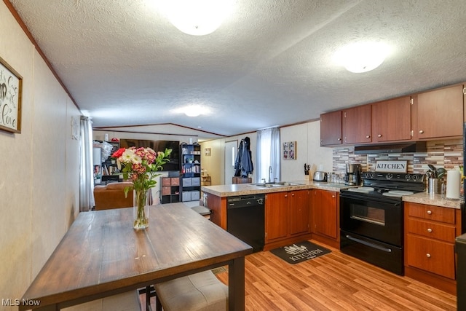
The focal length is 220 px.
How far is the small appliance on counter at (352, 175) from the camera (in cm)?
347.1
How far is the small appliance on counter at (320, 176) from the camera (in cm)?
396.7
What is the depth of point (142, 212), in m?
1.552
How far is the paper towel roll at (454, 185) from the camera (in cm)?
225.4
